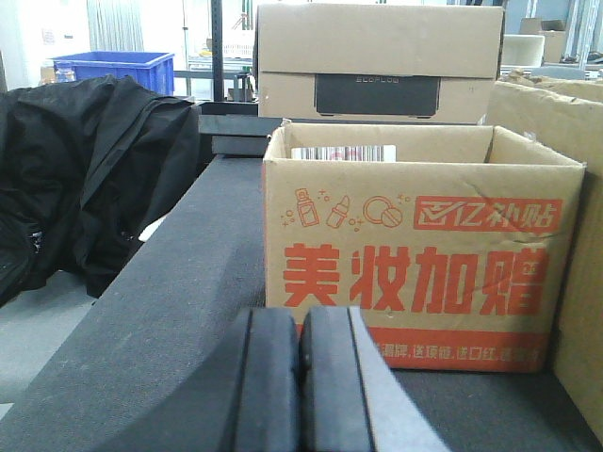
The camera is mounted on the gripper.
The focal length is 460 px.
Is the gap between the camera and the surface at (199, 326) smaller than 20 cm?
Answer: Nope.
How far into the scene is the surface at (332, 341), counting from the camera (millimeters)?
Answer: 87
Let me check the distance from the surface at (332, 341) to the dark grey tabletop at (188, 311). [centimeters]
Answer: 36.2
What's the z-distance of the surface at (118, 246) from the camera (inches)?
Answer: 40.1
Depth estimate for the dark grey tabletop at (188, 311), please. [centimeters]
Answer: 42.8
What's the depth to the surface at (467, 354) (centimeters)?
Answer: 35.1
